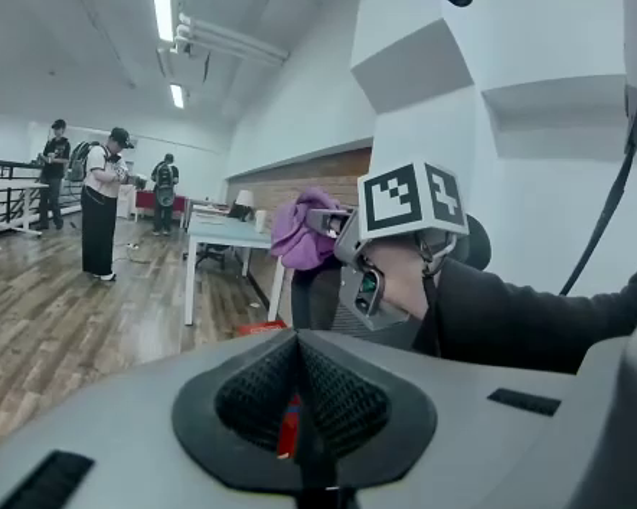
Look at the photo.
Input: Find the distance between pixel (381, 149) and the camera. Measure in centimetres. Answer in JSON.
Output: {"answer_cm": 76.9}
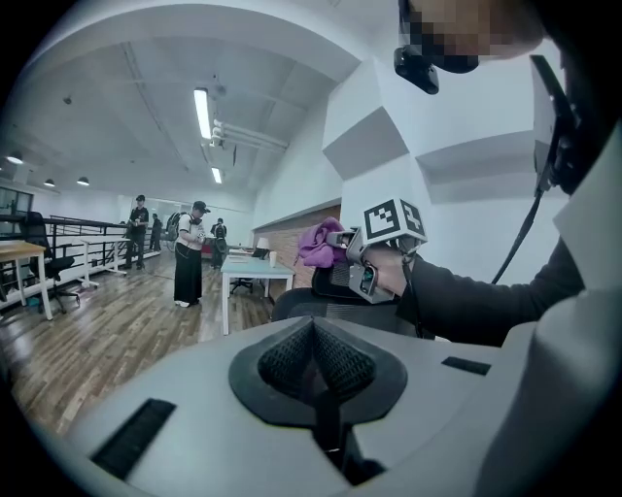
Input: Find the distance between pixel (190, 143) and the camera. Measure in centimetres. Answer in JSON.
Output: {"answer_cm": 247.8}
